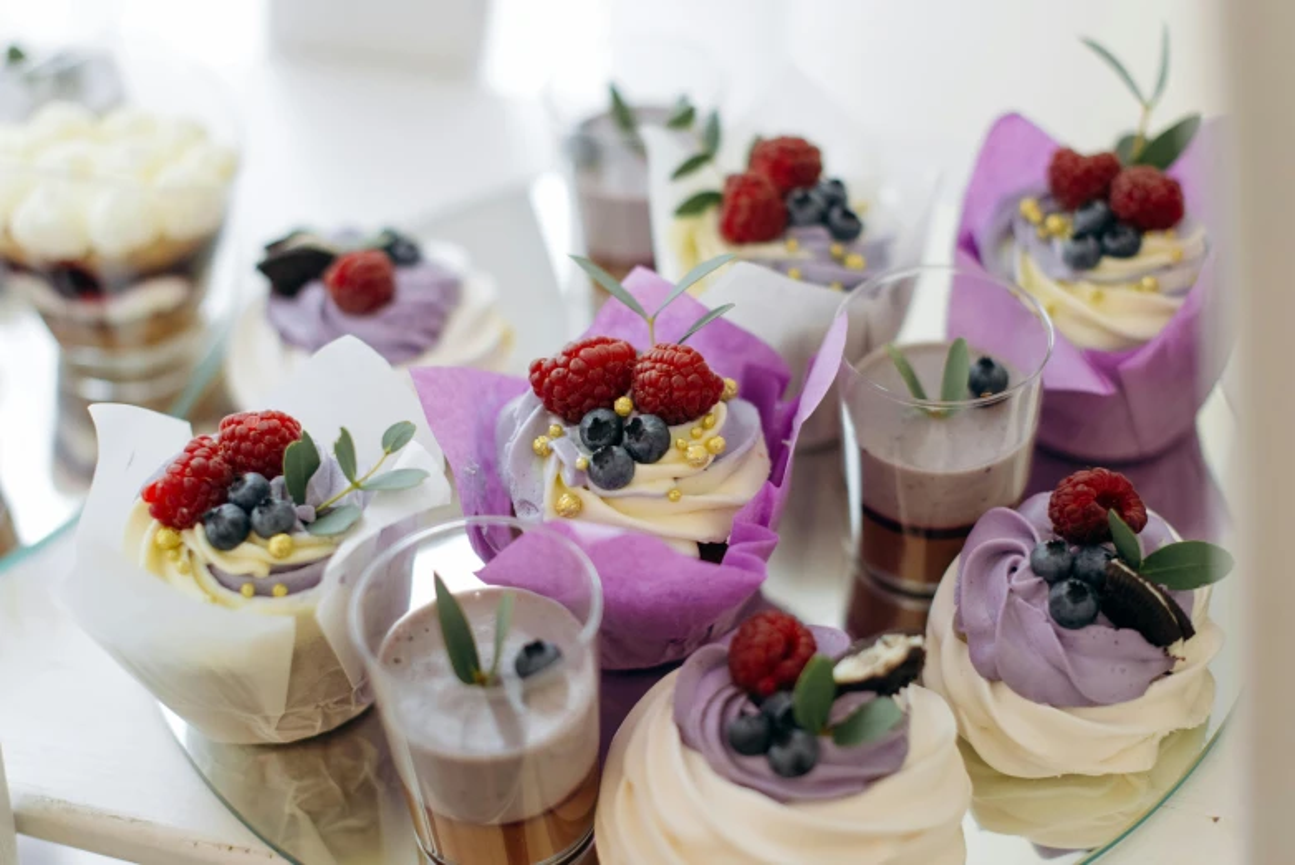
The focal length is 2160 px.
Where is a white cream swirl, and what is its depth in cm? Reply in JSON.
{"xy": [1067, 729], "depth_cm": 46.9}
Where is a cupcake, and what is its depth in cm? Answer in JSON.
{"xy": [787, 758], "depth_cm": 43.2}
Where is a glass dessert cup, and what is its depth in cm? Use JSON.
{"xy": [936, 436], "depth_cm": 51.2}
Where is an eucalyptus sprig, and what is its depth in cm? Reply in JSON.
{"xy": [674, 294], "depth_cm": 49.3}
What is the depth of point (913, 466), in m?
0.512
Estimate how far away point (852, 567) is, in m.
0.545
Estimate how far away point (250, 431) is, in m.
0.475
